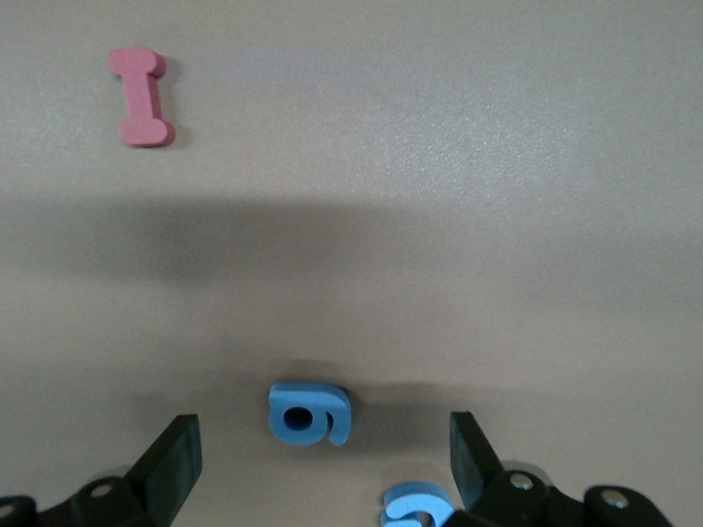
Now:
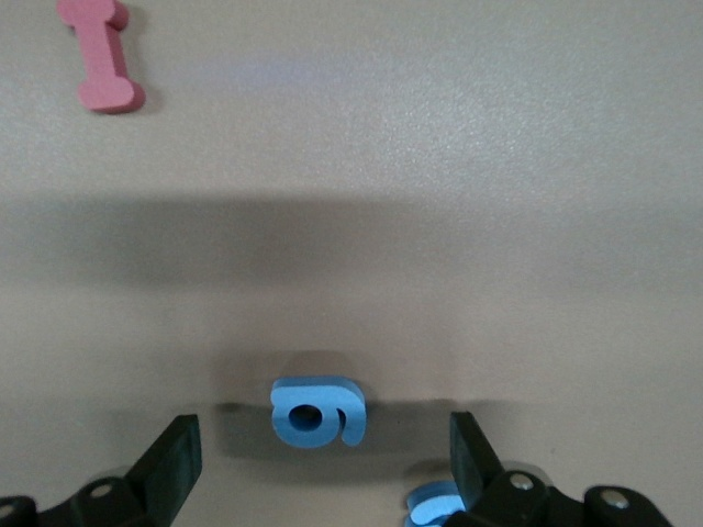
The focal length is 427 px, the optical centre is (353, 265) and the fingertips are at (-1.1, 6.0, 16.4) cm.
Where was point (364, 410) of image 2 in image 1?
[349, 414]
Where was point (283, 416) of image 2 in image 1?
[279, 417]
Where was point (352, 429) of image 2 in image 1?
[338, 431]
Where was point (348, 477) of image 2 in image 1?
[333, 472]
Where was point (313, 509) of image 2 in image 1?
[300, 500]
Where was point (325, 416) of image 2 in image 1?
[315, 418]
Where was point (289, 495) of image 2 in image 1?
[279, 487]
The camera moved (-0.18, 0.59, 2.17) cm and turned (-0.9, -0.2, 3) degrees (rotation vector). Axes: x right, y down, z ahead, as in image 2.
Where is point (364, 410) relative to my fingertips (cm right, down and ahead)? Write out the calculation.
Match in image 1: (349, 414)
Lens distortion: small
Without the rotation = (349, 414) rotated by (0.9, 0.2, -3) degrees = (358, 406)
Disparity in x = 358 - 364 = -6 px, too small to triangulate
Depth: about 14.4 cm
Right of the camera = (x - centre x) * depth / focal length = (364 - 353) * 14.4 / 427 = 0.4 cm
Down from the camera = (y - centre y) * depth / focal length = (410 - 265) * 14.4 / 427 = 4.9 cm
From the fingertips = (right, down, depth) - fingertips = (0.4, 4.9, 14.4) - (-1.1, 6.0, 16.4) = (1.5, -1.1, -2.0) cm
Would closing now pinch that exact spot? maybe
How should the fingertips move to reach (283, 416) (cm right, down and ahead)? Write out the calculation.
Match in image 1: (279, 417)
Lens distortion: small
Without the rotation = (279, 417) rotated by (0.9, 0.2, -3) degrees = (289, 413)
Disparity in x = 289 - 283 = 6 px, too small to triangulate
Depth: about 14.5 cm
Right of the camera = (x - centre x) * depth / focal length = (283 - 353) * 14.5 / 427 = -2.4 cm
Down from the camera = (y - centre y) * depth / focal length = (416 - 265) * 14.5 / 427 = 5.1 cm
From the fingertips = (right, down, depth) - fingertips = (-2.4, 5.1, 14.5) - (-1.1, 6.0, 16.4) = (-1.3, -0.9, -1.9) cm
Would closing now pinch that exact spot? maybe
